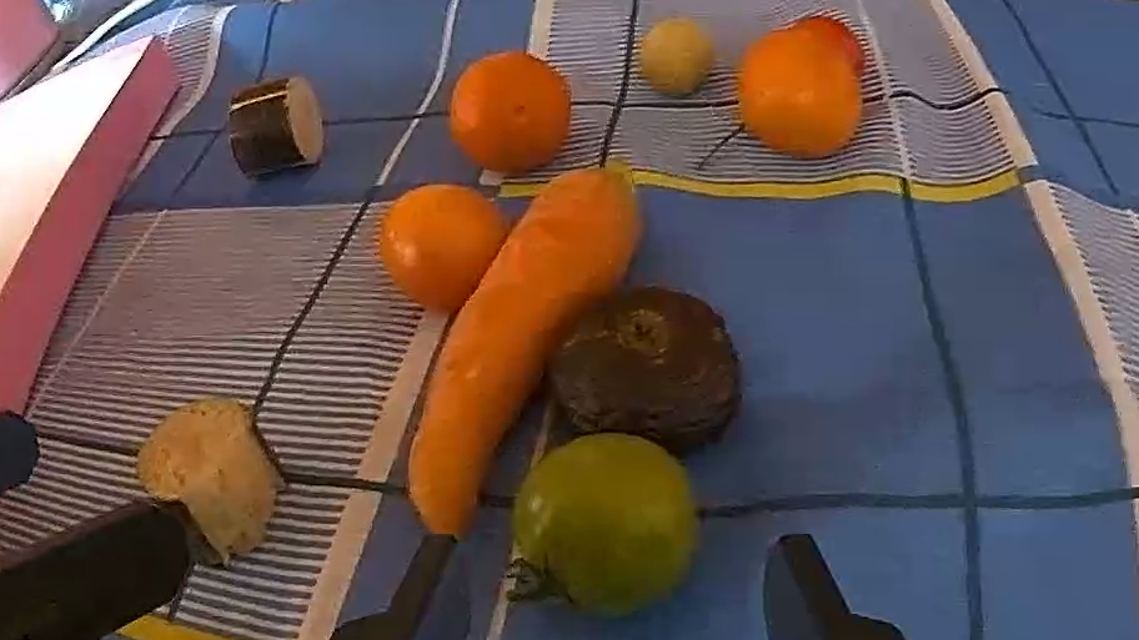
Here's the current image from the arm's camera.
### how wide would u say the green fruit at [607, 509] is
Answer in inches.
1.3 in

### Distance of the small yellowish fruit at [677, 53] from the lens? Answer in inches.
9.9 in

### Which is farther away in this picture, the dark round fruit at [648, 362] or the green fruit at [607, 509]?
The dark round fruit

